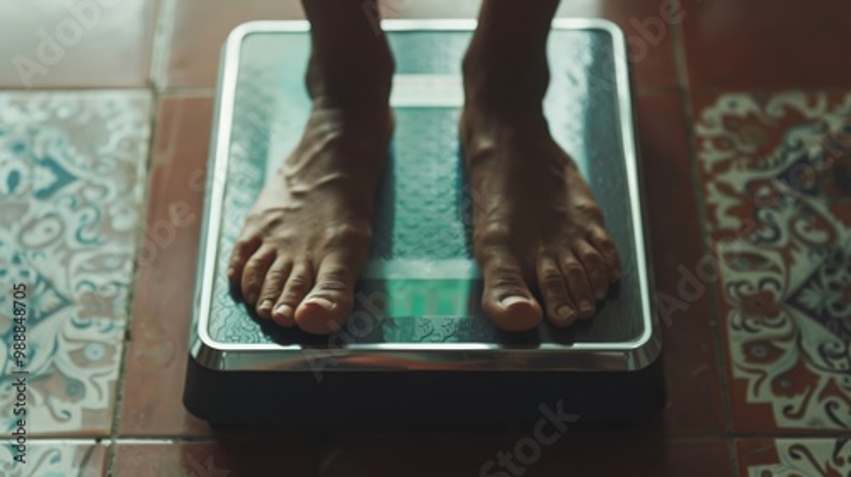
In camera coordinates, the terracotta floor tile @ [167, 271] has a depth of 1.3 m.
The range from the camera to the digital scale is 1.2 m.
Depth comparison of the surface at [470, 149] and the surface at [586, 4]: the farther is the surface at [586, 4].
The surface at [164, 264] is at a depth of 1.3 m.
